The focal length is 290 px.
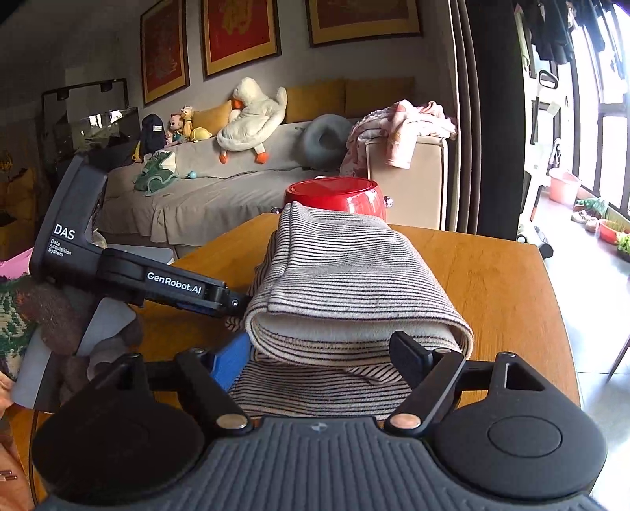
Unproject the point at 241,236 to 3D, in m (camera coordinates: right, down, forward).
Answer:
(-0.141, -0.056, 0.524)

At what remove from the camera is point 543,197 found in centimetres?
253.6

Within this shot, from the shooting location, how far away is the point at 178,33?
67.96 inches

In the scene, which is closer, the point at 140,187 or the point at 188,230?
the point at 188,230

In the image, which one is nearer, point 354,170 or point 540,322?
point 540,322

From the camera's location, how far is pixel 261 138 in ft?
5.28

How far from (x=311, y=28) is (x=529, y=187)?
64.18 inches

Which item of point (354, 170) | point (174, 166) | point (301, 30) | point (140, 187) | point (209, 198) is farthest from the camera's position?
point (174, 166)

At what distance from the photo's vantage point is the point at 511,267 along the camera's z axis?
334mm

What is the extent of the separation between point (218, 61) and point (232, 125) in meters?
0.70

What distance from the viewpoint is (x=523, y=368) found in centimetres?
7.2

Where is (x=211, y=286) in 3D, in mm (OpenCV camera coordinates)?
(-68, 13, 179)

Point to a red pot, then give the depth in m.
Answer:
(335, 195), 0.618 m

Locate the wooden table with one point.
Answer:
(504, 283)

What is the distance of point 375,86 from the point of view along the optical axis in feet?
4.64

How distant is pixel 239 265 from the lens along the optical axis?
1.351 ft

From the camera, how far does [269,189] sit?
3.907 ft

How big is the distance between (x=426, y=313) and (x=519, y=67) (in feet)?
4.63

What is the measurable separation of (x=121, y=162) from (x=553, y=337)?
313.7 cm
